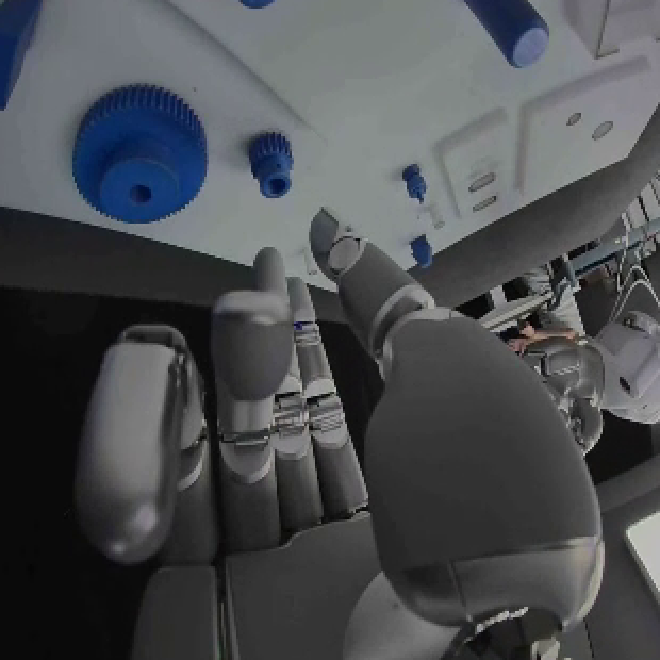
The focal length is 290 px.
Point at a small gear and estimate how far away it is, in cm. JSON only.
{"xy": [267, 160], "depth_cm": 11.6}
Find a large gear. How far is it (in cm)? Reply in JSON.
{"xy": [141, 152], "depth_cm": 7.5}
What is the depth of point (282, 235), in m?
0.197
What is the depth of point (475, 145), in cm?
16.3
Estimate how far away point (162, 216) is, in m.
0.105
